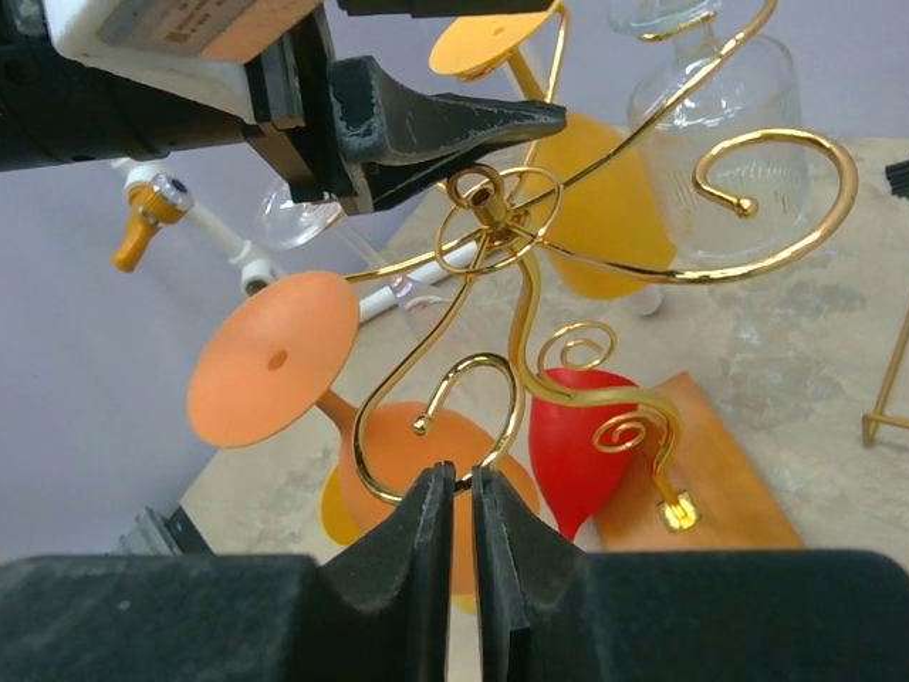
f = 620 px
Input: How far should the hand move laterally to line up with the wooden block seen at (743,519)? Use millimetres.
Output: Should be 187 millimetres right.
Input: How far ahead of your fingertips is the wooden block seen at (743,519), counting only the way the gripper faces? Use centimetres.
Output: 12.0 centimetres more.
